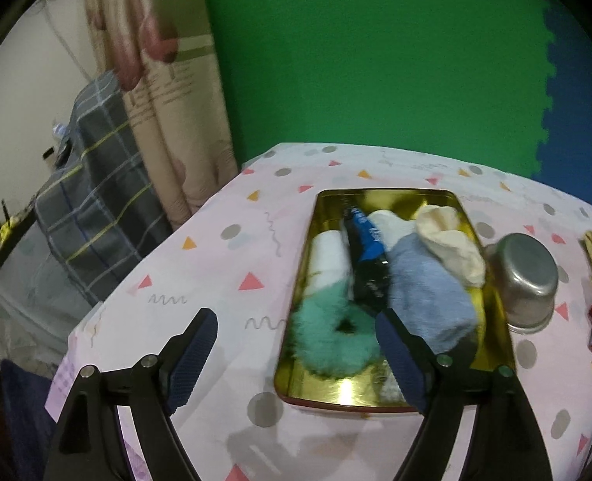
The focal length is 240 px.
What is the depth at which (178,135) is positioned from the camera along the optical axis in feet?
1.306

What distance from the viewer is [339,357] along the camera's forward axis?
0.161m

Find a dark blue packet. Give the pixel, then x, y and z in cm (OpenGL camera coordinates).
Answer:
[366, 251], at (5.9, -0.9, -19.4)

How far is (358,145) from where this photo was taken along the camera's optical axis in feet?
1.599

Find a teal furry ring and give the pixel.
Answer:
[329, 341]

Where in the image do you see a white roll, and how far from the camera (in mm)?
(329, 261), 226 mm

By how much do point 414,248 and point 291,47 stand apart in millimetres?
506

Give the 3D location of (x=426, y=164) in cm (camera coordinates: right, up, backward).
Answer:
(24.6, 14.6, -38.9)

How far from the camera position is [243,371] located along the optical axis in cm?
18.9

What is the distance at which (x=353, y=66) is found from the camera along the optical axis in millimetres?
385

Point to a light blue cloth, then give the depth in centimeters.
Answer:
(428, 294), 13.2 centimeters

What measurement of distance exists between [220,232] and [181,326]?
15.7 cm

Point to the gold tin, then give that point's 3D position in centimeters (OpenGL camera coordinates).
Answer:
[489,325], at (16.4, -7.1, -14.5)

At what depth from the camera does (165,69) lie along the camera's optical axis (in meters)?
0.305

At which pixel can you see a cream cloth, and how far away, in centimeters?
(452, 242), 14.2 centimeters

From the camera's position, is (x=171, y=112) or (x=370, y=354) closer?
(x=370, y=354)

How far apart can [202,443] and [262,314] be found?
0.144 metres

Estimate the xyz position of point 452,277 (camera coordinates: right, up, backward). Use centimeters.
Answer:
(10.8, -2.5, -13.8)

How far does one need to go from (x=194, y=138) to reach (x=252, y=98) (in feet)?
0.720

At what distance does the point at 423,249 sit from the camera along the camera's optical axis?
0.542 ft

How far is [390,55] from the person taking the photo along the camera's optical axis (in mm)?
332

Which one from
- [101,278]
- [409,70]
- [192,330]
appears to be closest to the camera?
[192,330]

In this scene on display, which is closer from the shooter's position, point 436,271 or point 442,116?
point 436,271
